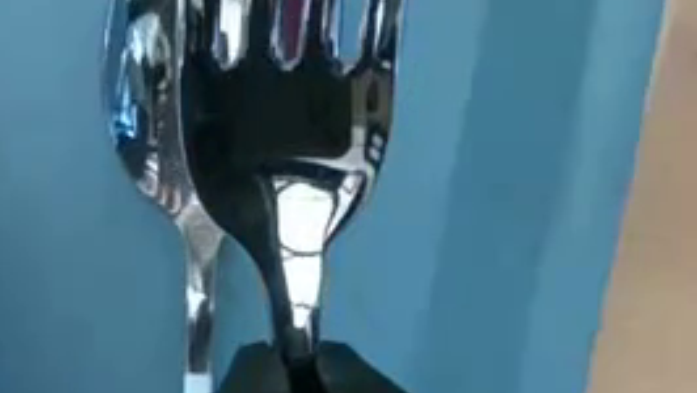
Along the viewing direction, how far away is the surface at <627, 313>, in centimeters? 16.0
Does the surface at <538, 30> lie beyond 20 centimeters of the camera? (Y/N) N.
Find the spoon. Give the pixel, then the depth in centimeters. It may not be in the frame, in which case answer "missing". <161, 53>, 11.7 centimeters
